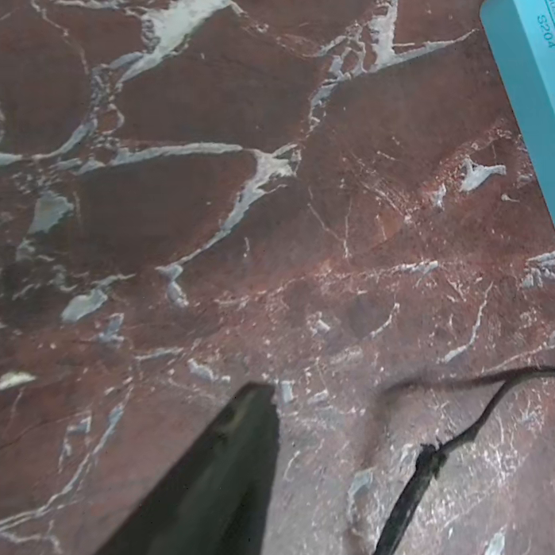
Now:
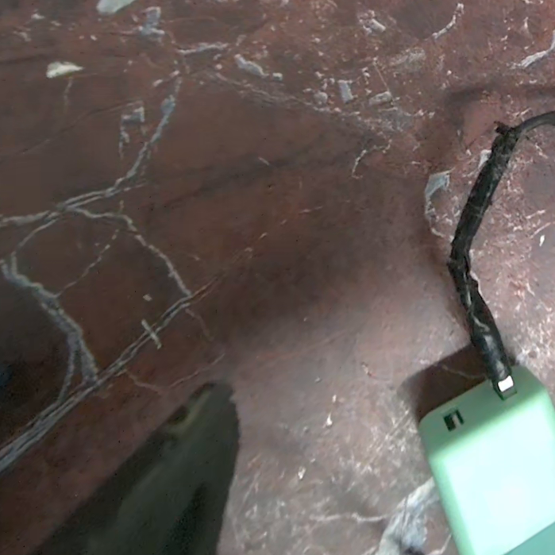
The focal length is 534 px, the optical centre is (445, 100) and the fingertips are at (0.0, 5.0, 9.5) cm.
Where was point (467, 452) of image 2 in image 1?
out of view
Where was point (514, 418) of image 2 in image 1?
out of view
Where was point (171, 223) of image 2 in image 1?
[100, 542]
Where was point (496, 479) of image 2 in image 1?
out of view
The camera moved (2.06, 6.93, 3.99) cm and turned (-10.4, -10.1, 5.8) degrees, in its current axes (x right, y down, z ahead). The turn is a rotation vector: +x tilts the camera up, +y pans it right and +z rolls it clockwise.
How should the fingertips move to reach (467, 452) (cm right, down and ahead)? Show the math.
In image 1: out of view, so can't triangulate
Depth by eye: about 15.3 cm
Right of the camera: about 0.6 cm
Down from the camera: about 9.4 cm
Offset = (right, down, depth) - fingertips = (0.6, 9.4, 15.3) - (0.0, 5.0, 9.5) = (0.6, 4.4, 5.8) cm
Would closing now pinch that exact spot? no
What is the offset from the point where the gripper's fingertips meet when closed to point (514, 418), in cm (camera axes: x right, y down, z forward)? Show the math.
In image 1: out of view, so can't triangulate
Depth by eye: about 15.7 cm
Right of the camera: about 2.0 cm
Down from the camera: about 8.8 cm
Offset = (right, down, depth) - fingertips = (2.0, 8.8, 15.7) - (0.0, 5.0, 9.5) = (2.0, 3.8, 6.2) cm
Would closing now pinch that exact spot? no
